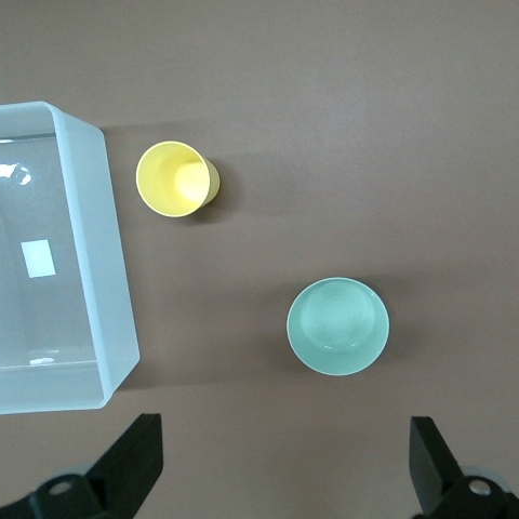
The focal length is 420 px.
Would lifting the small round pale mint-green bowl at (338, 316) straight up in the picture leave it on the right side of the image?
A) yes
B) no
A)
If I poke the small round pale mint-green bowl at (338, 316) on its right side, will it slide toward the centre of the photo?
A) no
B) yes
B)
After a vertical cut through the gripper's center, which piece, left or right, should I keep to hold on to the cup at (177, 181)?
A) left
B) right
A)
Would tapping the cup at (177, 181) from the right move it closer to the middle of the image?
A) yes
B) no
B)
